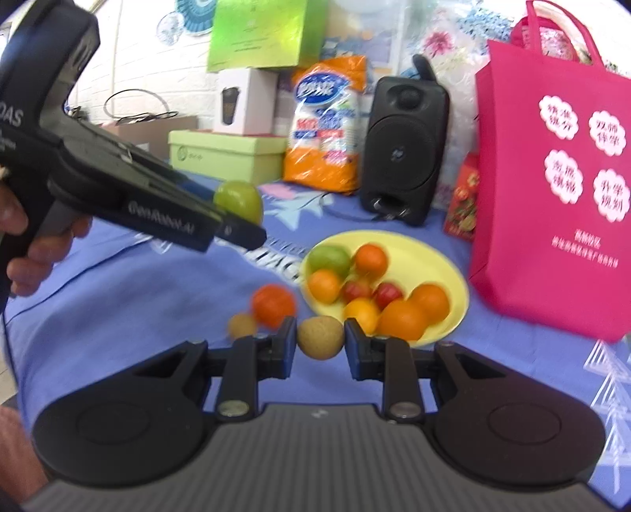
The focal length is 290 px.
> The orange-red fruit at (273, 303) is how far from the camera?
24.0 centimetres
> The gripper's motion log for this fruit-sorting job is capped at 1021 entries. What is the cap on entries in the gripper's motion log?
1021 entries
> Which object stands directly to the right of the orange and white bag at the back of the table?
A black speaker
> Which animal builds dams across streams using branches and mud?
The beaver
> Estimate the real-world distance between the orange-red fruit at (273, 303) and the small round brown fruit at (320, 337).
12.3 centimetres
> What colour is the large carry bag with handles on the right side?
Bright pink
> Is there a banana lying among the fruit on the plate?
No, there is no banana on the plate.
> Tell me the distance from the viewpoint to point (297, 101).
50.5 centimetres
